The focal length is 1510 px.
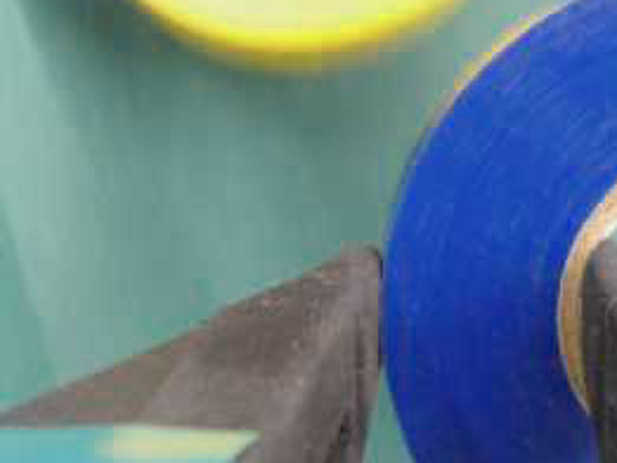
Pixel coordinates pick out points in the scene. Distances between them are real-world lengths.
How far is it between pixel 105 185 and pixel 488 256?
11.6 cm

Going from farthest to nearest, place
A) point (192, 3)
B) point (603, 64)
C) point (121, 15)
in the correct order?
point (121, 15)
point (192, 3)
point (603, 64)

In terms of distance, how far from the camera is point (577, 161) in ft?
0.450

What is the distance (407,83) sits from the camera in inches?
9.56

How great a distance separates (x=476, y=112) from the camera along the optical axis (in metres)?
0.137

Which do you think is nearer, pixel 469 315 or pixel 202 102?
pixel 469 315

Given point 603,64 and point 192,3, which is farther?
point 192,3

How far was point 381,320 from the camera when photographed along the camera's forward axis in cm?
14.0

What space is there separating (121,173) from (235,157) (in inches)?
0.72

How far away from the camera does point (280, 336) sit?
11.2cm

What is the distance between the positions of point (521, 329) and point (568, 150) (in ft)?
0.057

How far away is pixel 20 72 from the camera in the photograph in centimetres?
24.5

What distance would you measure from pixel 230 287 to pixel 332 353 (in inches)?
5.08

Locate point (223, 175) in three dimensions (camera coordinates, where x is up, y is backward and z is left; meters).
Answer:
(0.009, -0.243, 0.014)

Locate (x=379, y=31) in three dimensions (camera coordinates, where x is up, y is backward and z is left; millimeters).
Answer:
(30, -227, -11)

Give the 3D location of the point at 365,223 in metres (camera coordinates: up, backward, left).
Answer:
(0.001, -0.241, -0.009)

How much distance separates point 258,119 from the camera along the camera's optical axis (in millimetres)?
243

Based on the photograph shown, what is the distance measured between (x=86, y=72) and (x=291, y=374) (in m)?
0.151

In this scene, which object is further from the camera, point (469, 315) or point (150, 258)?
point (150, 258)

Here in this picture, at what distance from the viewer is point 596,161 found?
13.7 centimetres

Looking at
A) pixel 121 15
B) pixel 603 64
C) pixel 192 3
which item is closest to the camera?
pixel 603 64

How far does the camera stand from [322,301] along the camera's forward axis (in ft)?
0.397

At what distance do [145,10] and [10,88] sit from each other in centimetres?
2.5
